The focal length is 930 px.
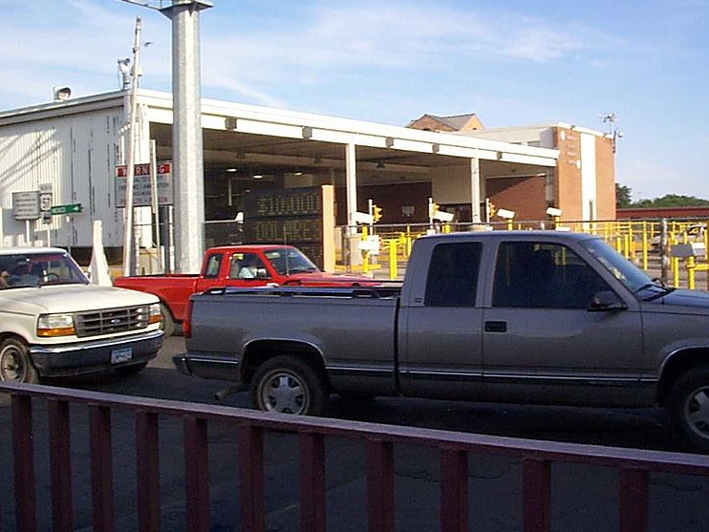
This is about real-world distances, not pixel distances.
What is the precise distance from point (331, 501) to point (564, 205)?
5134cm

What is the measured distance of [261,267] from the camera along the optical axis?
15757mm

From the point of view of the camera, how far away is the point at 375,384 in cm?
847

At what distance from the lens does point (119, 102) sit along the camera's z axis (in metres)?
28.8

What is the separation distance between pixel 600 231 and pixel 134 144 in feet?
54.9

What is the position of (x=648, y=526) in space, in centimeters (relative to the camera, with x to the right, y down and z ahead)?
(89, 79, 285)

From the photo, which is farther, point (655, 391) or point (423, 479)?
point (655, 391)

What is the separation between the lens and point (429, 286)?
839 cm

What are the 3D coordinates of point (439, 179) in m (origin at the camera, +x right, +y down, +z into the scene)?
(5.16, -5.30, 56.96)

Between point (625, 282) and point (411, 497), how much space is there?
4041 millimetres

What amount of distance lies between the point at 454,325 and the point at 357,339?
35.4 inches

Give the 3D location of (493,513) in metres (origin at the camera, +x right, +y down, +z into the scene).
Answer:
(0.70, 1.24, 4.69)

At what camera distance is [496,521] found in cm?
446

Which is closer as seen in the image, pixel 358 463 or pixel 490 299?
pixel 358 463

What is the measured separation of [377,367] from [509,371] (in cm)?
119

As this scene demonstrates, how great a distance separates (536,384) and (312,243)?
1848cm

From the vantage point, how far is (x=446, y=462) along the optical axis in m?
3.03

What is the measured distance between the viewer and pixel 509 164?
52.1 meters

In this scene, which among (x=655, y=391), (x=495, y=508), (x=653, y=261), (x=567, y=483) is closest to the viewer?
(x=567, y=483)

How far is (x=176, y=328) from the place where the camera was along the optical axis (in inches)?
653

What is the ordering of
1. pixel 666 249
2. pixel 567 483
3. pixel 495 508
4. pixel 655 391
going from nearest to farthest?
pixel 567 483, pixel 495 508, pixel 655 391, pixel 666 249

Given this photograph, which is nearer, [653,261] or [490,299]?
[490,299]

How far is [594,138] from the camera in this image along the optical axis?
57949 millimetres
